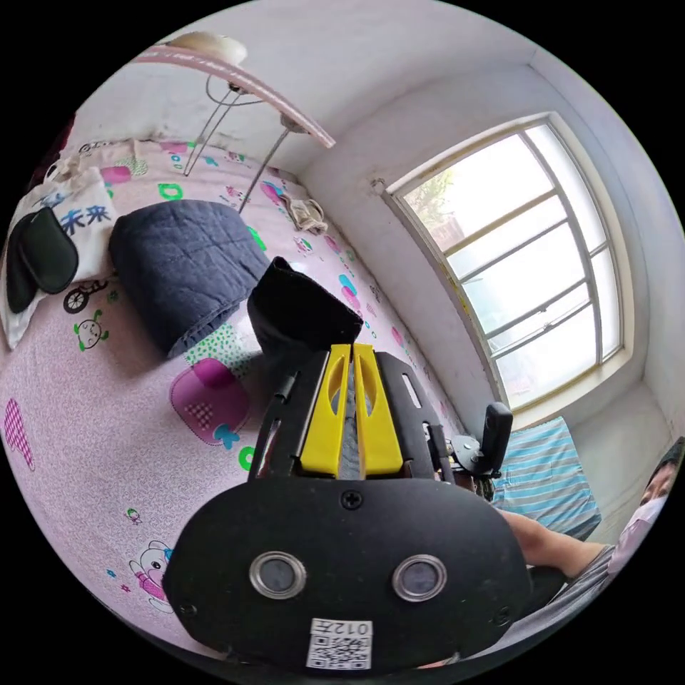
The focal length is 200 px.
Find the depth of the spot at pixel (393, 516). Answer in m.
Approx. 0.042 m.
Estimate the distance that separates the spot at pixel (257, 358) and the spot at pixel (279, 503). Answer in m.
Approx. 0.495 m.
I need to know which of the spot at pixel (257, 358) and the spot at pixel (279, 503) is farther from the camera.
The spot at pixel (257, 358).
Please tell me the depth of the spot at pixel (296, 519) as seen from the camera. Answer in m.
Approx. 0.042 m.
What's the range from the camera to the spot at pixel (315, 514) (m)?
Approx. 0.043 m.
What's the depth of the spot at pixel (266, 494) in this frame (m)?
Approx. 0.047 m.
